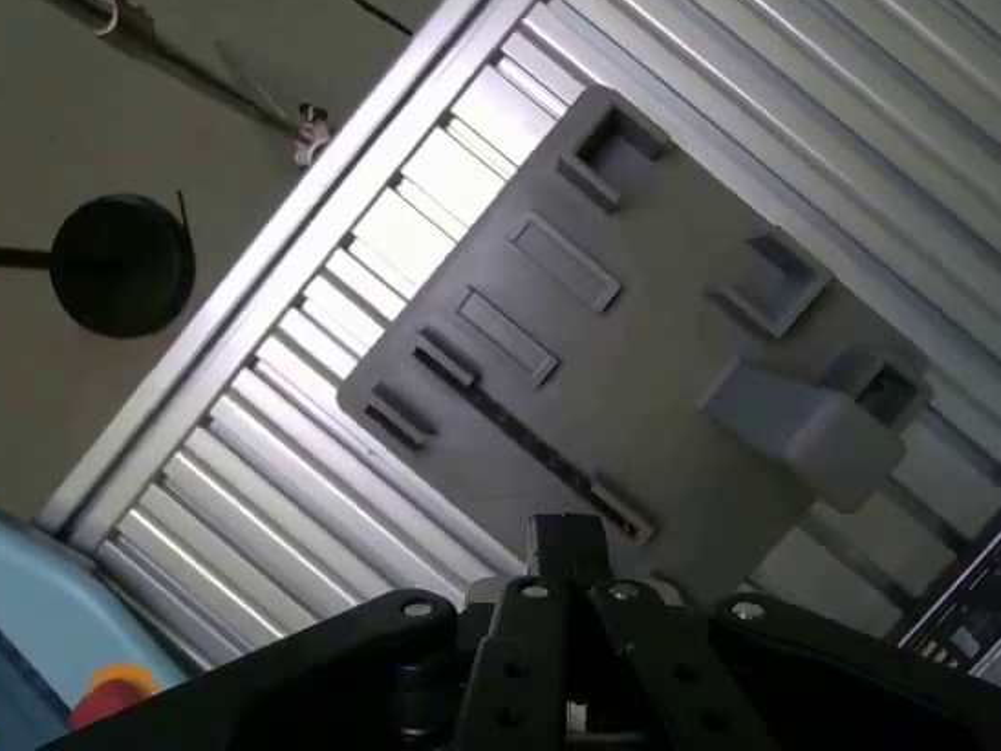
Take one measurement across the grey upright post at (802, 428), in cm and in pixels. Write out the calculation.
Actual size ~ 2.8 cm
Edges: (778, 462), (831, 388)
Size in the image = sqrt((831 - 778)**2 + (462 - 388)**2) = 91 px
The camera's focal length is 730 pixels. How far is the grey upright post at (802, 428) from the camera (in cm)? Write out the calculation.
Distance from the camera = focal length * actual size / size in the image = 730 * 2.8 / 91 = 22.5 cm
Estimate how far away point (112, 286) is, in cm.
116.9
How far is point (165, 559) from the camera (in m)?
0.377
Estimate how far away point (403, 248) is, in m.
0.366
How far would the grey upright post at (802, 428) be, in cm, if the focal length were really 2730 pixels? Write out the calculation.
Distance from the camera = focal length * actual size / size in the image = 2730 * 2.8 / 91 = 84.0 cm
